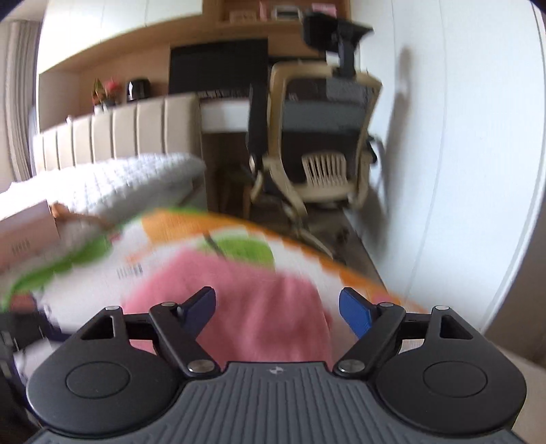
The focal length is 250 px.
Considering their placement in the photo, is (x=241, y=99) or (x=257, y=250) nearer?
(x=257, y=250)

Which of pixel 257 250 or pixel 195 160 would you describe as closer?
pixel 257 250

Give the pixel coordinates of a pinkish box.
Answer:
(24,235)

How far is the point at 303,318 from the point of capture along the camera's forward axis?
0.177 metres

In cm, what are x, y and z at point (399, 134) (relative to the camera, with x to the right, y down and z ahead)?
(49.8, -38.9, 88.9)

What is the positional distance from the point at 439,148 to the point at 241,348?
0.769m

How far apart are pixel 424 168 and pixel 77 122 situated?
6.281ft

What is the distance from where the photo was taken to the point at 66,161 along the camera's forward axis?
126.6 centimetres

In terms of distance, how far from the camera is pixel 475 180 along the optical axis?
0.474m

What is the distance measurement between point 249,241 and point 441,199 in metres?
0.600

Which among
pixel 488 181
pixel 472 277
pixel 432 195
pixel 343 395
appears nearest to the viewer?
pixel 343 395

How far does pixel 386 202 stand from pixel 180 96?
1.185 meters

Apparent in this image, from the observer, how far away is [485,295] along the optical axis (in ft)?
1.418

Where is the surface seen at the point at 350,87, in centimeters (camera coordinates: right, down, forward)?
(26.6, -50.9, 77.7)

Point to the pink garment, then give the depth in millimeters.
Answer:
(259, 307), 178 millimeters

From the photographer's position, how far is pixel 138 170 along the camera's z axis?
92.2 cm

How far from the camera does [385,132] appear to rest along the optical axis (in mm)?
1018

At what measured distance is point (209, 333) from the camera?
0.160 metres

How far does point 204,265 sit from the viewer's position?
0.710 feet
